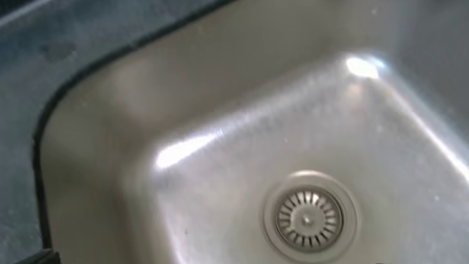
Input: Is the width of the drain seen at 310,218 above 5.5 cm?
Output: yep
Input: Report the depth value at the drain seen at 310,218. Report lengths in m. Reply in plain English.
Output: The distance between the lens and the drain seen at 310,218 is 0.38 m.
